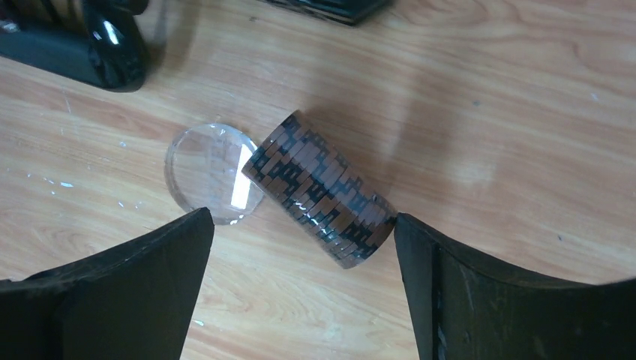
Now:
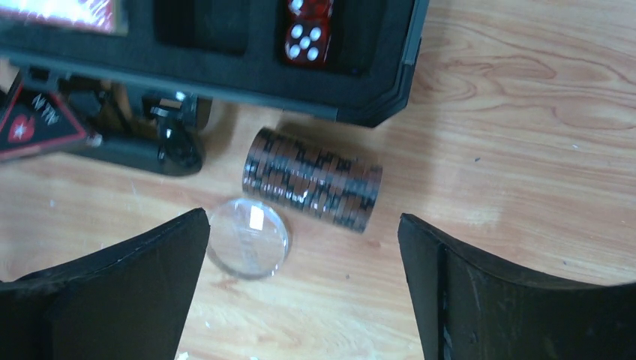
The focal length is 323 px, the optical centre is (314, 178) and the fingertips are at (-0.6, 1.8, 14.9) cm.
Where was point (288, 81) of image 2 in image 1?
out of view
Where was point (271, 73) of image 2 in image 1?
out of view
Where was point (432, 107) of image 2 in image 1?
[431, 31]
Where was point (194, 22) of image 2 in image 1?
out of view
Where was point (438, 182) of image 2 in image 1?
[427, 128]
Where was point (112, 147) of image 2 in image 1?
[32, 38]
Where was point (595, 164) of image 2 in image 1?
[614, 121]
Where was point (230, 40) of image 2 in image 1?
out of view
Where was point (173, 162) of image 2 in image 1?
[118, 75]
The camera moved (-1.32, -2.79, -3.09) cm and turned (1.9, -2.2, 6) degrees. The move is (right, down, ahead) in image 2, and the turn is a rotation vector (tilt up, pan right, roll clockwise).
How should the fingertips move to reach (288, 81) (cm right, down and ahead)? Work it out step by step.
Match in image 1: out of view, so can't triangulate
Estimated depth ~ 13.2 cm
Right of the camera = (x - centre x) * depth / focal length = (288 - 314) * 13.2 / 323 = -1.1 cm
Down from the camera = (y - centre y) * depth / focal length = (81 - 178) * 13.2 / 323 = -4.0 cm
Offset = (right, down, depth) - fingertips = (-1.1, -4.0, 13.2) - (-0.6, 1.8, 14.9) = (-0.5, -5.8, -1.7) cm
Between the fingers? no
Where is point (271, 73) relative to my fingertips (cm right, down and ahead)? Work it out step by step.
Match in image 1: out of view, so can't triangulate
Estimated depth ~ 13.2 cm
Right of the camera = (x - centre x) * depth / focal length = (271 - 314) * 13.2 / 323 = -1.8 cm
Down from the camera = (y - centre y) * depth / focal length = (73 - 178) * 13.2 / 323 = -4.3 cm
Offset = (right, down, depth) - fingertips = (-1.8, -4.3, 13.2) - (-0.6, 1.8, 14.9) = (-1.2, -6.1, -1.7) cm
Between the fingers? no
